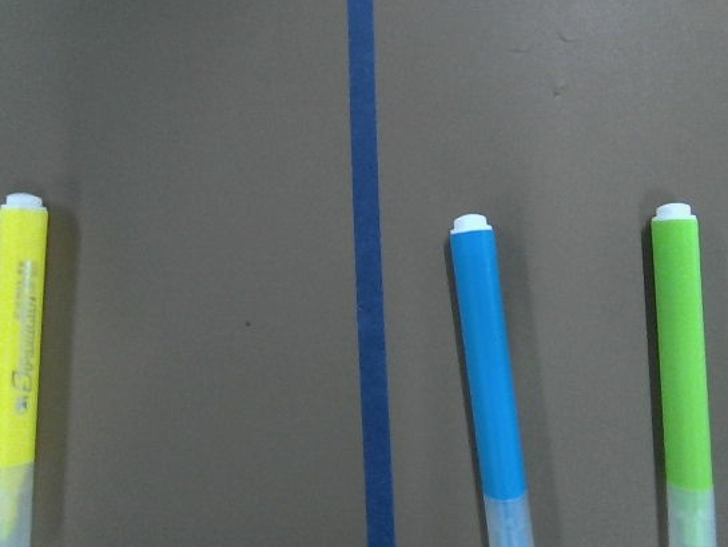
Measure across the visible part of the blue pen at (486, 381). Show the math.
Actual size ~ 1.5 cm
Edge pixels: (470, 384), (512, 378)
Size in pixels = sqrt((512 - 470)**2 + (384 - 378)**2) = 42 px
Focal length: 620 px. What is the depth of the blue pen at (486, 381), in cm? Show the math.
Depth = focal length * actual size / size in pixels = 620 * 1.5 / 42 = 22.1 cm
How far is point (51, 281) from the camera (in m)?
0.236
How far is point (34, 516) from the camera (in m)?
0.228
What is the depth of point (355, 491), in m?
0.224
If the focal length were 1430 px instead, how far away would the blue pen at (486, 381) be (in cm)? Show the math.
Depth = focal length * actual size / size in pixels = 1430 * 1.5 / 42 = 51.1 cm
